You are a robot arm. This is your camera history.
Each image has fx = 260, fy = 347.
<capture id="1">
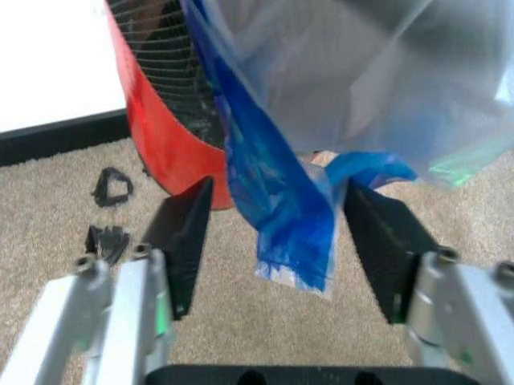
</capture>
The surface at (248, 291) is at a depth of forty centimetres.
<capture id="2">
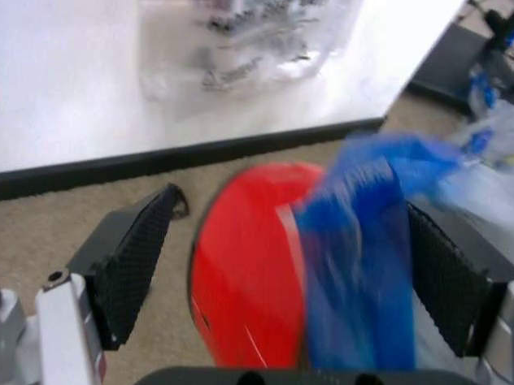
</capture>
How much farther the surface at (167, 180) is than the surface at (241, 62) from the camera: sixteen centimetres.
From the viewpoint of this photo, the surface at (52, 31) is thirty centimetres away.
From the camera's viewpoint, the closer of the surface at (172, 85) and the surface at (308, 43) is the surface at (172, 85).
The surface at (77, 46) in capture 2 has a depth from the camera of thirty-three centimetres.
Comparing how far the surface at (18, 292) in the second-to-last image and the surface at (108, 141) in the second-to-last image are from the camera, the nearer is the surface at (18, 292) in the second-to-last image.
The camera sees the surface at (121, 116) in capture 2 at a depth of forty-two centimetres.
